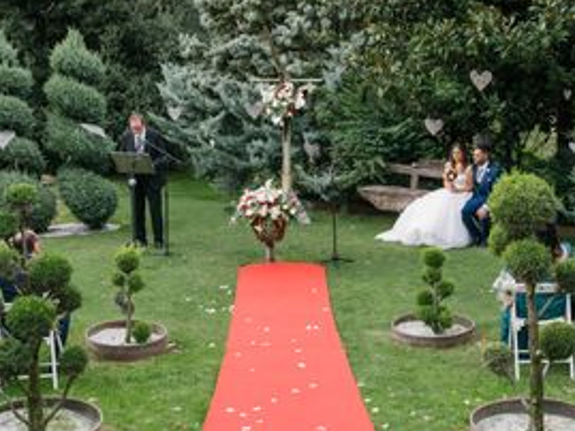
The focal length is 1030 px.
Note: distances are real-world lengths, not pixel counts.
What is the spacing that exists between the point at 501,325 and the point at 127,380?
357 cm

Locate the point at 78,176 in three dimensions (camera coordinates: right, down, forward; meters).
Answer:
(-3.48, -0.66, 17.15)

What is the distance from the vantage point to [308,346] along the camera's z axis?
10.1 metres

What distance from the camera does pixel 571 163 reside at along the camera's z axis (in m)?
17.0

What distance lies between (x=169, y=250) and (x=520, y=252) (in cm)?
920

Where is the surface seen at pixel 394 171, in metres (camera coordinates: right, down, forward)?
(1.94, -0.81, 18.84)

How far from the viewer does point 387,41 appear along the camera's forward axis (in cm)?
1664

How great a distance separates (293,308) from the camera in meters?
11.6

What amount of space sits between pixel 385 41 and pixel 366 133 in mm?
2572

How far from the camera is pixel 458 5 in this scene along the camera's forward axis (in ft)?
53.3

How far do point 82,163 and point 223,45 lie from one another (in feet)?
12.1

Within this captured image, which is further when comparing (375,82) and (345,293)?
(375,82)

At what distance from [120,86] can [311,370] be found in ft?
55.8

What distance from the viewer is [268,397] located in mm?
8581

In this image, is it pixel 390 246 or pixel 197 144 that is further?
pixel 197 144

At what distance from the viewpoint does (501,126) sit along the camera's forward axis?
56.0 feet

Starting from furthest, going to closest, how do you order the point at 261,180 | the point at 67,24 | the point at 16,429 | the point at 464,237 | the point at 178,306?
the point at 67,24, the point at 261,180, the point at 464,237, the point at 178,306, the point at 16,429

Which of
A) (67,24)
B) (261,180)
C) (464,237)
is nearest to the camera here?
(464,237)

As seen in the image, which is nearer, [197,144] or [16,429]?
[16,429]

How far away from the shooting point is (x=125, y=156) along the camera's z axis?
14494 mm

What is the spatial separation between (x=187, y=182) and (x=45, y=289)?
57.9ft

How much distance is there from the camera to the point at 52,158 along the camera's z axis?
961 inches

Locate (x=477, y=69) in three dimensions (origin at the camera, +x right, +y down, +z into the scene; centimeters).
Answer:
(300, -231, 1620)
